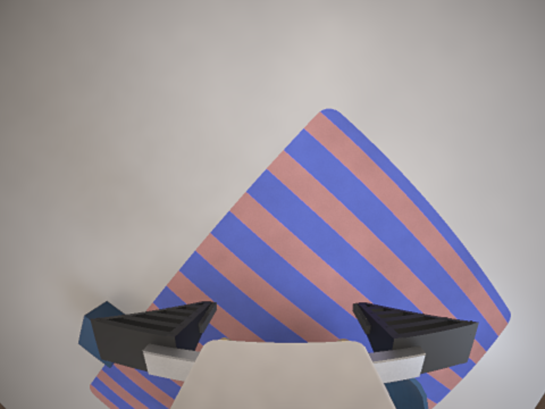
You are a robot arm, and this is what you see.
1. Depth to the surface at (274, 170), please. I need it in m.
0.168 m
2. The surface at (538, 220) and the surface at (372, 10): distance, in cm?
25.2 cm
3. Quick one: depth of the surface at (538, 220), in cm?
16.6 cm
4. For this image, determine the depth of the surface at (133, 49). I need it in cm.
16.6 cm
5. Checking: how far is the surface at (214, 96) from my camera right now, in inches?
6.6 in
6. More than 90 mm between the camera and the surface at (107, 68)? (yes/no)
yes
